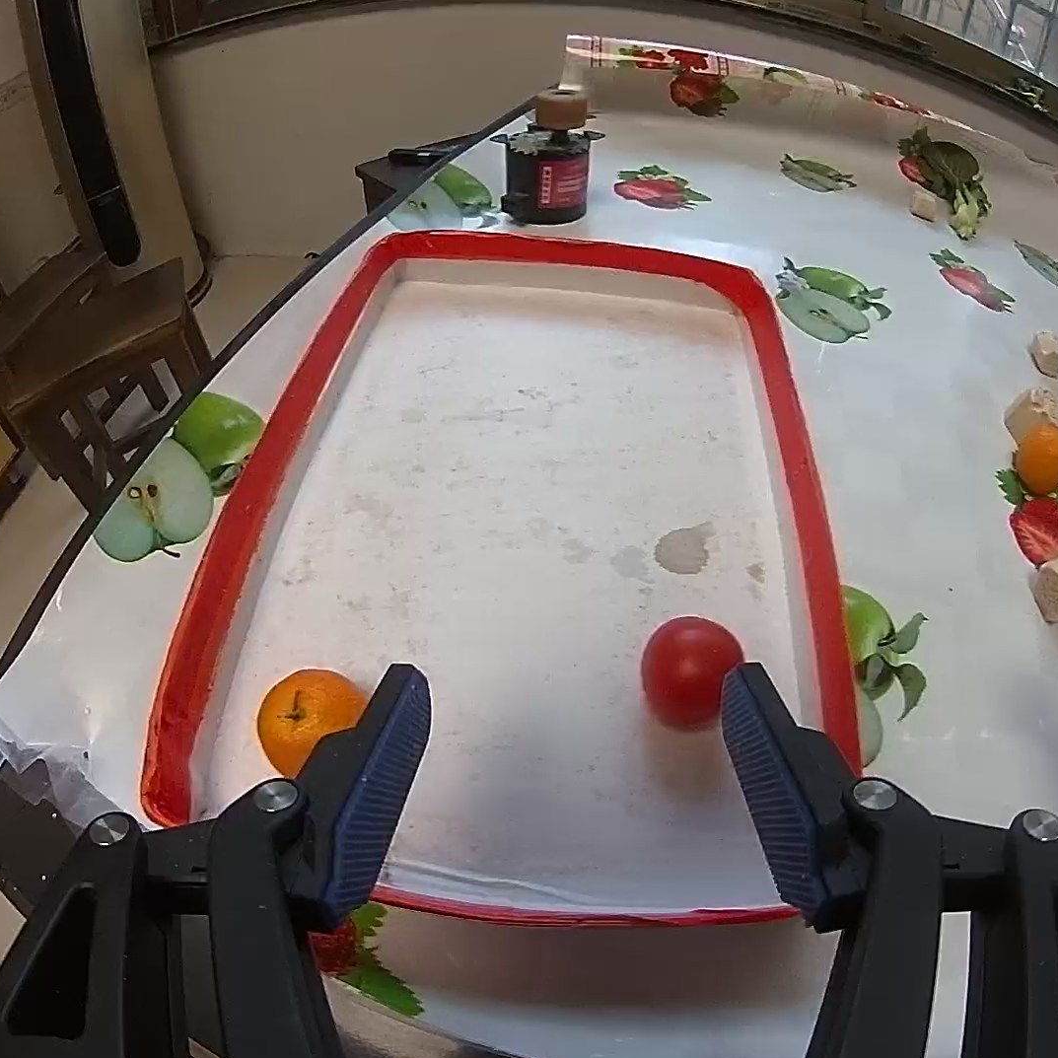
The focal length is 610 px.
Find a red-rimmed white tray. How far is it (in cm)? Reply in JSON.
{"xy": [781, 387], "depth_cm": 25.3}
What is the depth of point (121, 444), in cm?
108.1
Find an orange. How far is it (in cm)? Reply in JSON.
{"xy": [306, 720], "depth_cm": 14.5}
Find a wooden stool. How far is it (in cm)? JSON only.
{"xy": [88, 336], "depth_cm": 76.8}
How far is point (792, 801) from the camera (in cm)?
7.6
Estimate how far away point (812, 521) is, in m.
0.208
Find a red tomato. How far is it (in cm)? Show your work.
Location: (689, 672)
Endpoints: (661, 723), (709, 620)
Span in the image = sqrt((709 - 661)**2 + (723 - 620)**2) = 114 px
Real span ~ 3.3 cm
Depth = focal length * real span / span in the image = 610 * 3.3 / 114 = 17.7 cm
